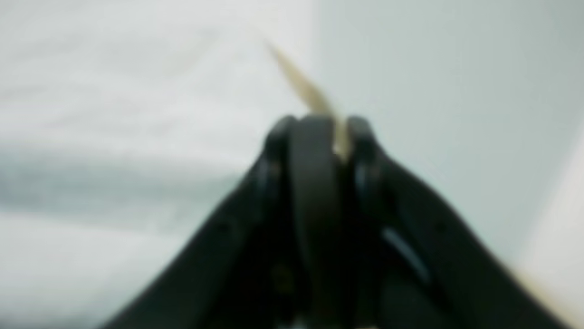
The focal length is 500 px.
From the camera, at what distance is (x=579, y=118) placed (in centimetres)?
17.3

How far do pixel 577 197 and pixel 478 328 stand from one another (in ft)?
0.412

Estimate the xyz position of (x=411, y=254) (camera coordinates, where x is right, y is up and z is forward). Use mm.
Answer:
(20, -15, 80)

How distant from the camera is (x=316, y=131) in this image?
103 millimetres

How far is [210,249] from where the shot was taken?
0.081 m

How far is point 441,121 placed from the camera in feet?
0.574

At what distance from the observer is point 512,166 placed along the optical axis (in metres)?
0.166

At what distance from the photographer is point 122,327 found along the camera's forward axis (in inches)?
2.59

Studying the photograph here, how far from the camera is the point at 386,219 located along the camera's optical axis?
8.8cm

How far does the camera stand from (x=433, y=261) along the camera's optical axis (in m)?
0.073

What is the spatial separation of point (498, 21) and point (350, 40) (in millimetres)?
59

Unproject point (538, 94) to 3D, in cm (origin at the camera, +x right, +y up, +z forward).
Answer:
(9.2, 2.6, 17.8)

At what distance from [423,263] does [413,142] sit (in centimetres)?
10.2

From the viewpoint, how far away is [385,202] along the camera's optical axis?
9.1 cm

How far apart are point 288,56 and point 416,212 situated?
0.118 metres

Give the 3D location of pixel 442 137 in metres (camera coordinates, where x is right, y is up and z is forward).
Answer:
(0.054, 0.009, 0.172)
